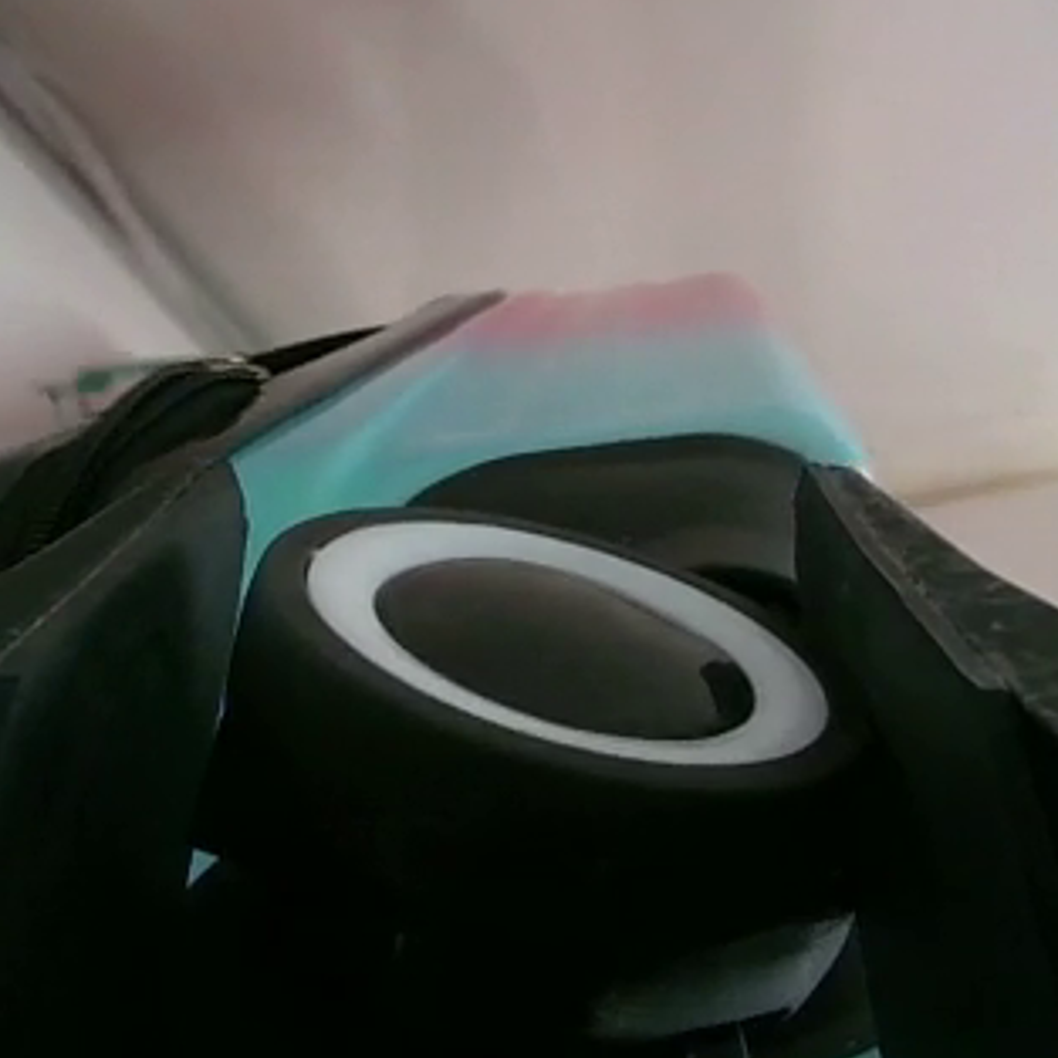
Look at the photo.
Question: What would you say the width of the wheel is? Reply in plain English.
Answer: Something like 5.2 cm.

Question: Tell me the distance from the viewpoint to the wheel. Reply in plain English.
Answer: Roughly 11.5 cm.

